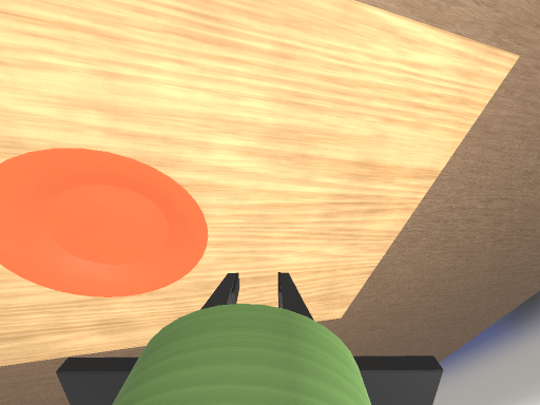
Going straight from the plate at (x=96, y=223) to point (x=335, y=215) covers 28.4 cm.
distance from point (x=417, y=36) to point (x=51, y=166) is roughly 33.4 cm
Point (x=7, y=135) sits 18.4 cm from the camera.
The distance between the camera and the plate at (x=96, y=223) comes out to 24.3 cm.
Point (x=51, y=166) has a depth from the camera of 19.1 cm.
Looking at point (x=51, y=145) and point (x=335, y=215), what sits nearer the lens is point (x=51, y=145).
